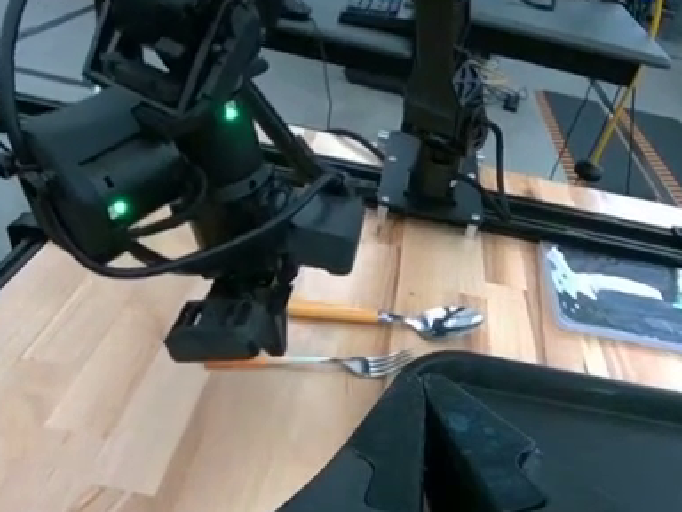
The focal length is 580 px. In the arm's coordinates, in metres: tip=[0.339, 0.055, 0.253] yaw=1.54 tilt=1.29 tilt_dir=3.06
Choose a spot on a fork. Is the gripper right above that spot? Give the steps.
Fork: pixel (380, 365)
Where the gripper would land: below the picture
Error right in the picture: about 0.047 m
Error up in the picture: about 0.294 m
Picture right, in the arm's axes = (cos(yaw), sin(yaw)) = (cos(1.54), sin(1.54)) = (0.031, 1.000)
Picture up, in the arm's axes = (-sin(yaw), cos(yaw)) = (-1.000, 0.031)
Move = error right * picture right + error up * picture up = 0.047 * (0.031, 1.000) + 0.294 * (-1.000, 0.031) = (-0.293, 0.056) m
Target = tip + move = (0.339, 0.055) + (-0.293, 0.056) = (0.046, 0.111) m
Distance to move = sqrt((-0.293)^2 + 0.056^2) = 0.298 m
Lined up (within 0.02 m)? 0.298 >= 0.02, so no
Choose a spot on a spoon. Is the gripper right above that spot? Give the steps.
Spoon: pixel (439, 322)
Where the gripper would land: below the picture
Error right in the picture: about 0.103 m
Error up in the picture: about 0.350 m
Picture right, in the arm's axes = (cos(yaw), sin(yaw)) = (cos(1.54), sin(1.54)) = (0.031, 1.000)
Picture up, in the arm's axes = (-sin(yaw), cos(yaw)) = (-1.000, 0.031)
Move = error right * picture right + error up * picture up = 0.103 * (0.031, 1.000) + 0.350 * (-1.000, 0.031) = (-0.347, 0.114) m
Target = tip + move = (0.339, 0.055) + (-0.347, 0.114) = (-0.008, 0.169) m
Distance to move = sqrt((-0.347)^2 + 0.114^2) = 0.365 m
Lined up (within 0.02 m)? 0.365 >= 0.02, so no
